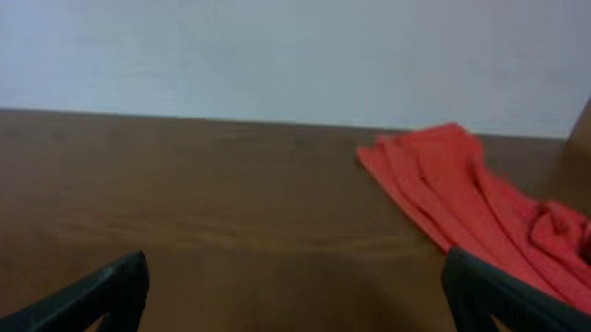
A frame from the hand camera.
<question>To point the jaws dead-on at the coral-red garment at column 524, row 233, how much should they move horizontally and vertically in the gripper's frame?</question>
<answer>To center the coral-red garment at column 524, row 233 on the tool axis, the gripper moves 26.4 centimetres to the right and 14.3 centimetres down.</answer>
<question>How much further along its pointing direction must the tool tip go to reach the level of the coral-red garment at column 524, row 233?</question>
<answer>The fingertips would draw even with the coral-red garment at column 524, row 233 after a forward move of 20.7 centimetres.</answer>
